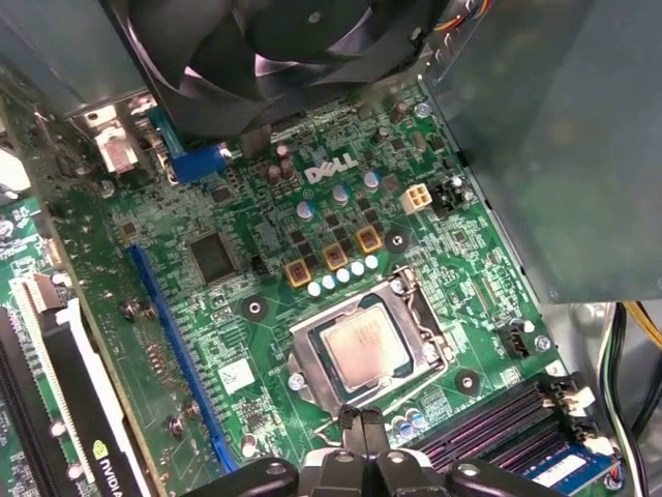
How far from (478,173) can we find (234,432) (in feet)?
0.572

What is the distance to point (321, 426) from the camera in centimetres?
18.2

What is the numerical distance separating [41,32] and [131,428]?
113 mm

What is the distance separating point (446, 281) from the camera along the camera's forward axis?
20.2 centimetres

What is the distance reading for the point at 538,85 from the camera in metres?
0.156

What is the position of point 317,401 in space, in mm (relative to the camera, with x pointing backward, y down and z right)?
(-181, 65, -6)

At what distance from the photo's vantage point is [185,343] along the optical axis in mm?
181

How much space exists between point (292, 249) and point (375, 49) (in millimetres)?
93

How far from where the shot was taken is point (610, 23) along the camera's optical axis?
0.122 metres

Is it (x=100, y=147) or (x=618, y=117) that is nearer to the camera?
(x=618, y=117)

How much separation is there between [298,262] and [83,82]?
0.345ft

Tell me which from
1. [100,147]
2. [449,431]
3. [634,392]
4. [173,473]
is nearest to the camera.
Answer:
[173,473]

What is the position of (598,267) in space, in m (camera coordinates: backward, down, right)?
(-0.167, 0.006, 0.110)

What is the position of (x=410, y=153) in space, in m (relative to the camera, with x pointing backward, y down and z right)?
(-0.208, -0.051, 0.040)

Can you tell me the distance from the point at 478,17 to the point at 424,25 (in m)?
0.045

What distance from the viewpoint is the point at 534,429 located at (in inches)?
7.48

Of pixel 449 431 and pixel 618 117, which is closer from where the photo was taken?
pixel 618 117

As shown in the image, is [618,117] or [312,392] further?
[312,392]

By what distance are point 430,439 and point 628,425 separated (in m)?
0.114

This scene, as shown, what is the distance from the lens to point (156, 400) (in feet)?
0.418

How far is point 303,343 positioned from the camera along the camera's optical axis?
184 mm

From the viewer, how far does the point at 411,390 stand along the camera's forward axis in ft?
0.619

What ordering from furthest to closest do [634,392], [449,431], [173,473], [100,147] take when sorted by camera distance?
[634,392] → [449,431] → [100,147] → [173,473]
